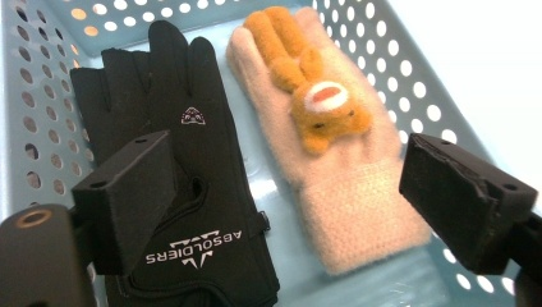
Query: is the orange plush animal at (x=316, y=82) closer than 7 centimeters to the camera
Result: no
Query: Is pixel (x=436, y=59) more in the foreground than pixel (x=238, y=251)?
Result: no
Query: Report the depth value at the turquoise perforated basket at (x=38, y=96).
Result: I'd say 15.3 centimeters.
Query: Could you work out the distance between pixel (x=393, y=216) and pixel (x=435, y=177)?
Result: Somewhere around 7.6 centimeters.
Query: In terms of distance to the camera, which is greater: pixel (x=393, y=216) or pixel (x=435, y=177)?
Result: Looks like pixel (x=393, y=216).
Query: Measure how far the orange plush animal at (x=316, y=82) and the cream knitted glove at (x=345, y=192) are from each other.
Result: My estimate is 6.4 centimeters.
